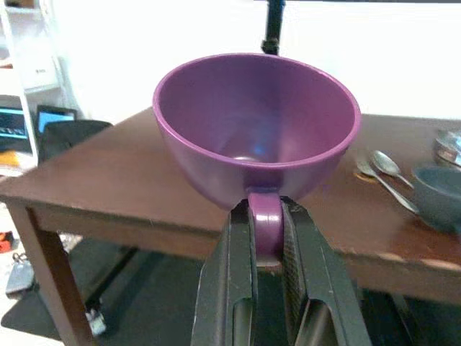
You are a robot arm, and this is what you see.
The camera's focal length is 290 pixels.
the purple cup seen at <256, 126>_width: 7.8 cm
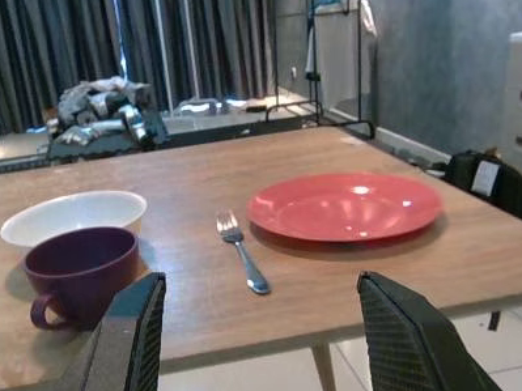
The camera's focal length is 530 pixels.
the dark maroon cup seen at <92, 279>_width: 8.3 cm
